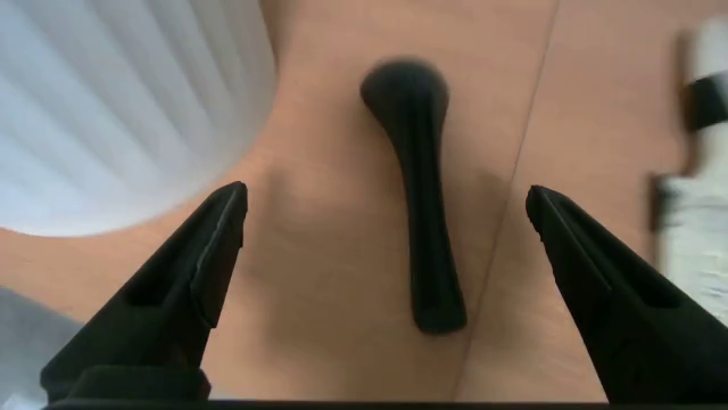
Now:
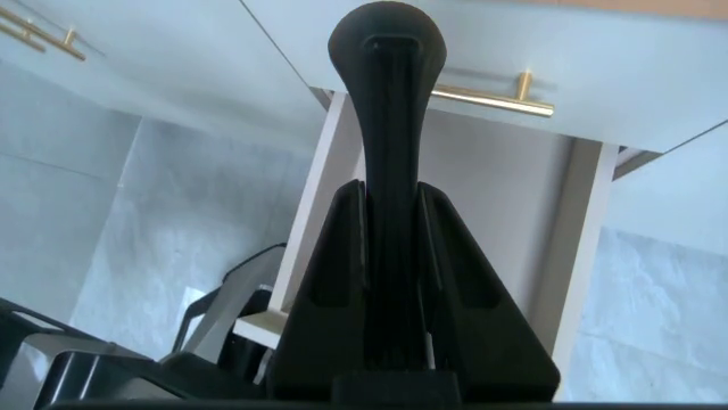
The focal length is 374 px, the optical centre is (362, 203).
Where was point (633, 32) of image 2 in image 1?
out of view
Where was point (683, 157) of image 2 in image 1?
out of view
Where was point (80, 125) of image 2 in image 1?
out of view
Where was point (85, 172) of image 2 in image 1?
out of view
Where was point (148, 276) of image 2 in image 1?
out of view
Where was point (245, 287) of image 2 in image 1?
out of view
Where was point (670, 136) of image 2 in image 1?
out of view
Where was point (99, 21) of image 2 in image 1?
out of view
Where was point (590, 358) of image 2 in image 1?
out of view
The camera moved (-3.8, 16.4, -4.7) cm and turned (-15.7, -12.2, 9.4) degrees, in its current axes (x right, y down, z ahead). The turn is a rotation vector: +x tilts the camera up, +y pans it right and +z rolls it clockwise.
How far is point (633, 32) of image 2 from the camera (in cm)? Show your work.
Same point in image 1: out of view, so can't triangulate
Depth: about 24.6 cm
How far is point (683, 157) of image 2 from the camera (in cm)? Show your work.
Same point in image 1: out of view, so can't triangulate
Depth: about 41.2 cm
